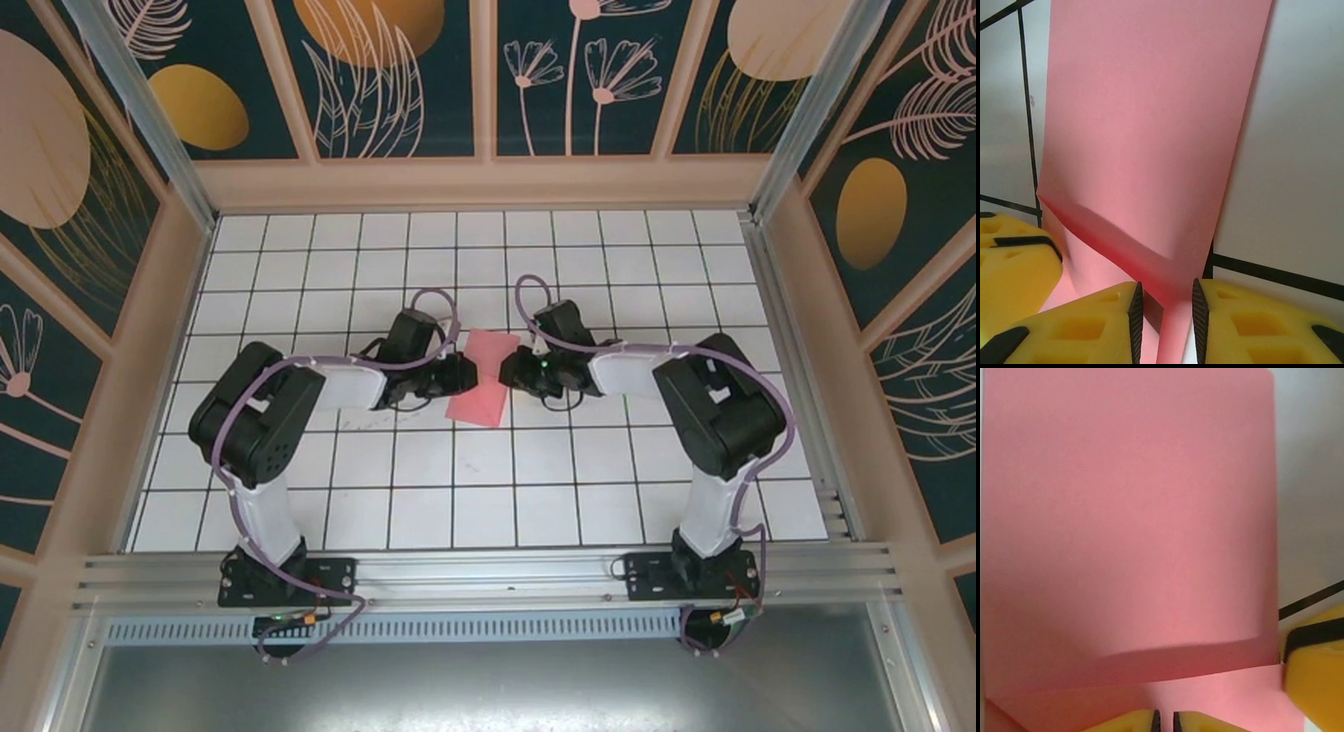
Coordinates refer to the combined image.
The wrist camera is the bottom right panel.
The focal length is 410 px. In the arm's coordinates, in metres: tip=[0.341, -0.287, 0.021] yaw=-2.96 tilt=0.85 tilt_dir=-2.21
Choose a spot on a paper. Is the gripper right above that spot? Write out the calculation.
Paper: at (1123, 517)
Spot straight below the gripper: (1132, 717)
Offset right in the picture ≈ -0.004 m
Offset up in the picture ≈ 0.052 m
Picture right, in the arm's axes = (cos(yaw), sin(yaw)) = (cos(-2.96), sin(-2.96)) = (-0.984, -0.181)
Picture up, in the arm's axes = (-sin(yaw), cos(yaw)) = (0.181, -0.984)
Move = offset right × picture right + offset up × picture up = -0.004 × (-0.984, -0.181) + 0.052 × (0.181, -0.984) = (0.013, -0.050) m
Target = tip + move = (0.341, -0.287) + (0.013, -0.050) = (0.354, -0.337) m
Length of the move = √(0.013² + (-0.050)²) = 0.052 m
Lined up (within 0.02 m)? 0.052 ≥ 0.02, so no
